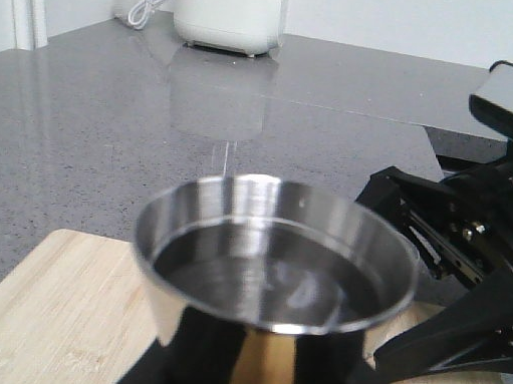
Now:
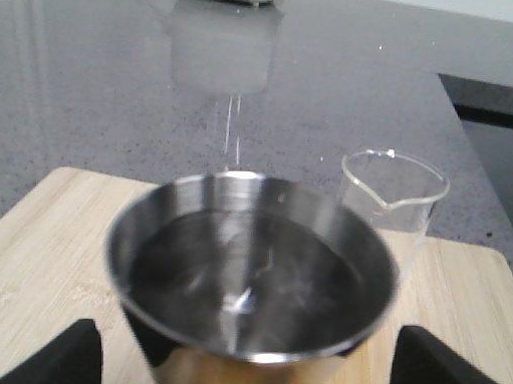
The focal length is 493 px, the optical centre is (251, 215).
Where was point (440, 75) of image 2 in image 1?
[426, 128]
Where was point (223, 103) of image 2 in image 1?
[217, 158]
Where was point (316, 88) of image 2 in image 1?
[307, 142]
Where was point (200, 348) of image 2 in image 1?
moved
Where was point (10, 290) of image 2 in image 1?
[6, 356]
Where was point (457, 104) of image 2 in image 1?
[440, 156]
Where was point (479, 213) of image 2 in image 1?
hidden
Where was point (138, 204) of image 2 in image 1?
moved
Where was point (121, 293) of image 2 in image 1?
moved
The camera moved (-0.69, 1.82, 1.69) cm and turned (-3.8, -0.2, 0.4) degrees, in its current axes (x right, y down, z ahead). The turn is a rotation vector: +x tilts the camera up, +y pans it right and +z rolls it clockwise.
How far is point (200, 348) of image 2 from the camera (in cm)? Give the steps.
Match in image 1: it moved, so can't triangulate
Estimated depth ≈ 7.0 cm
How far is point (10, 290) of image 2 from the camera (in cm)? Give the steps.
Match in image 1: (6, 356)
Lens distortion: small
Corrected for the turn = (6, 356) rotated by (3.8, 0.2, -0.4) degrees = (13, 323)
Disparity in y = 323 − 290 = 33 px
Pixels from centre = 323 − 215 = 108 px
Depth = (focal length × move down − pixels from centre × move ahead) ÷ disparity = (493 × 1.82 − 108 × 1.69) ÷ 33 = (897.26 − 182.52) ÷ 33 = 714.74 ÷ 33 = 21.7 cm
